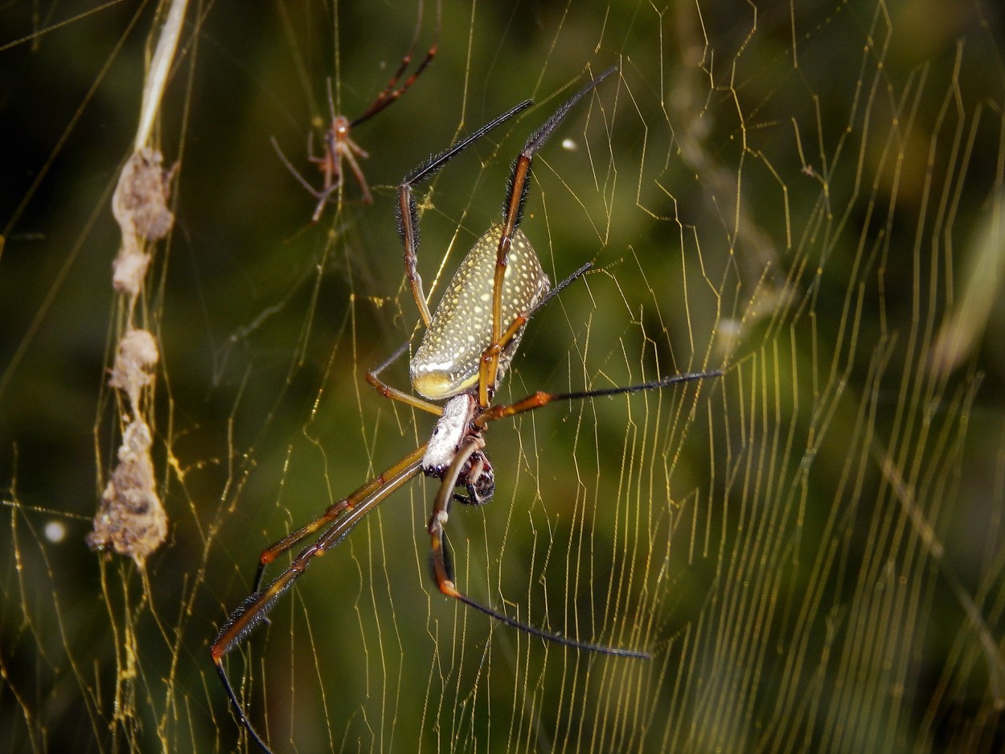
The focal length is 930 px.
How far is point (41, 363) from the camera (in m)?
0.122
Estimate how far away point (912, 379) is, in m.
0.115
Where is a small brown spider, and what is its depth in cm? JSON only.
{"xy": [346, 141], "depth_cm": 11.1}
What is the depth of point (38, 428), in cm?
12.2
